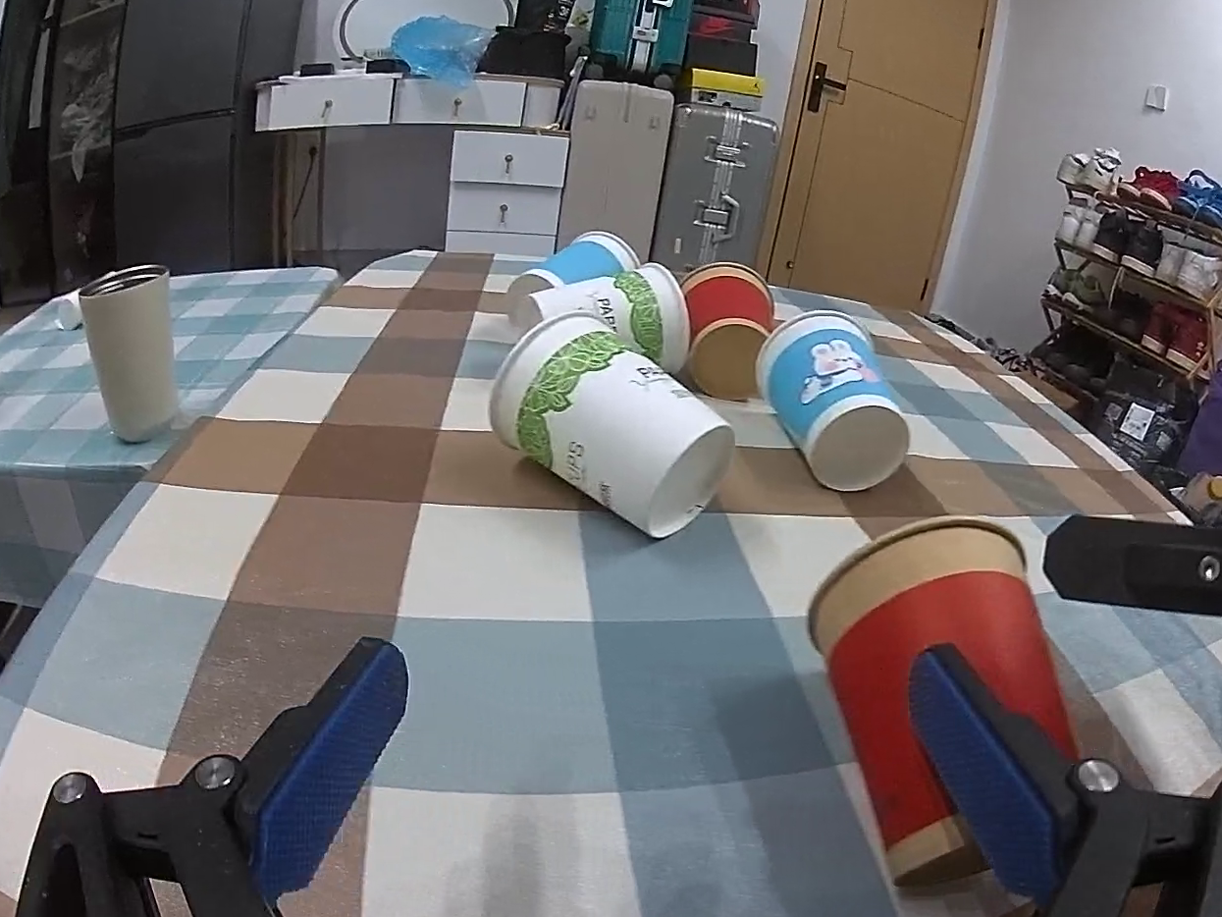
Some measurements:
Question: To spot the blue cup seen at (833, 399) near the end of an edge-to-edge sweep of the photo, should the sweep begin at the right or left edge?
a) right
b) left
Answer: b

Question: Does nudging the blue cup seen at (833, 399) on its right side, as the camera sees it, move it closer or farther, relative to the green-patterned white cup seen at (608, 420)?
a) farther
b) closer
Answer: b

